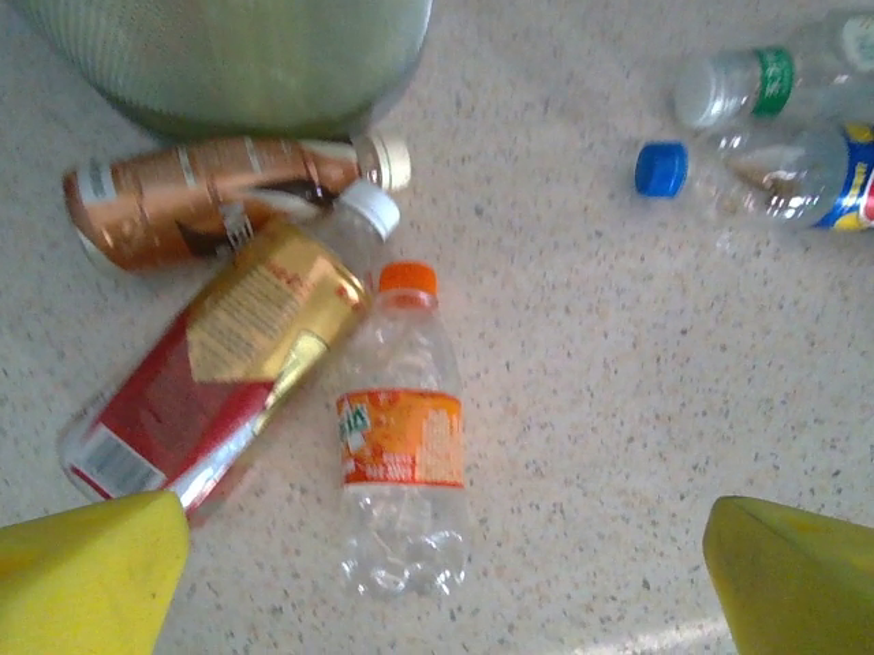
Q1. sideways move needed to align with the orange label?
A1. left by 19 millimetres

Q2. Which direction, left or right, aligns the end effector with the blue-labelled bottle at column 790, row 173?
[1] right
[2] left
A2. 1

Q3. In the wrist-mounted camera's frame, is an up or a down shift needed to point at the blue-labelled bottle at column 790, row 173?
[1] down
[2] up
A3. 2

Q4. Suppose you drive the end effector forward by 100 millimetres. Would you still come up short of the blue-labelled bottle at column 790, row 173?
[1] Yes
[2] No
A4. 1

